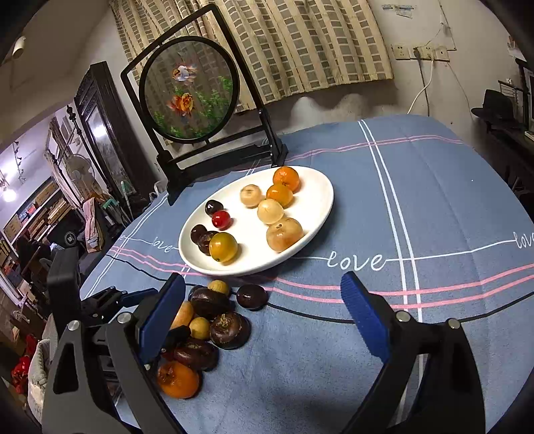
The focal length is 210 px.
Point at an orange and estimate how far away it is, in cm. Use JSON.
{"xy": [286, 175], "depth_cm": 33.4}
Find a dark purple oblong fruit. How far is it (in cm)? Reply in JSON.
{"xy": [229, 329], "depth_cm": 17.8}
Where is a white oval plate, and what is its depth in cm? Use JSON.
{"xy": [310, 207], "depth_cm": 30.1}
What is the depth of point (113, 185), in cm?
155.7
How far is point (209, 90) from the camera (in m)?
0.410
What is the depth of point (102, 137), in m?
1.235
